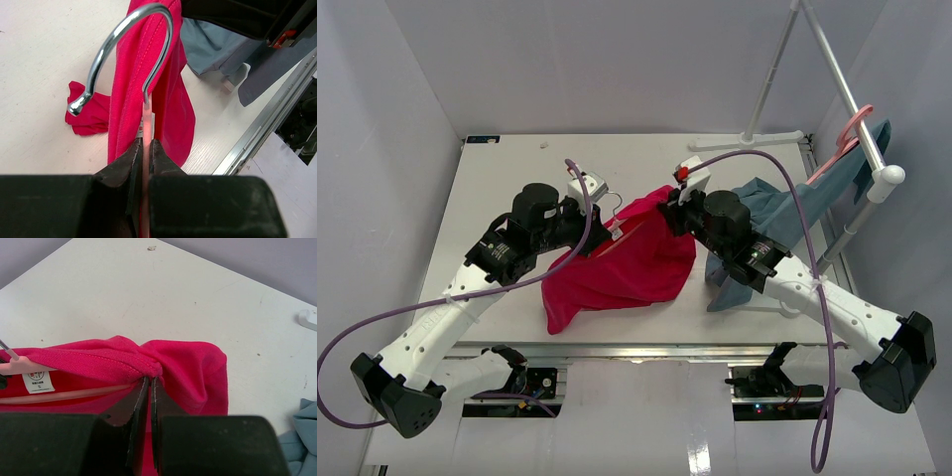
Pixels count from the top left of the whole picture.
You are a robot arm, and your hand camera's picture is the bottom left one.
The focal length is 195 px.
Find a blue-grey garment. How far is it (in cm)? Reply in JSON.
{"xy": [303, 429], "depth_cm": 34.3}
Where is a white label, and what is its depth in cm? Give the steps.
Pixel: (38, 382)
Opposite edges: (24, 384), (50, 381)
Size in pixels = sqrt((50 - 24)^2 + (384 - 381)^2) = 26 px
Real size ≈ 2.4 cm
Distance from the camera = focal length * real size / size in pixels = 195 * 2.4 / 26 = 18.0 cm
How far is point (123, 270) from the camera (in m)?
0.591
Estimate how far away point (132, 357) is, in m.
0.146
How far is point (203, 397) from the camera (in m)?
0.180
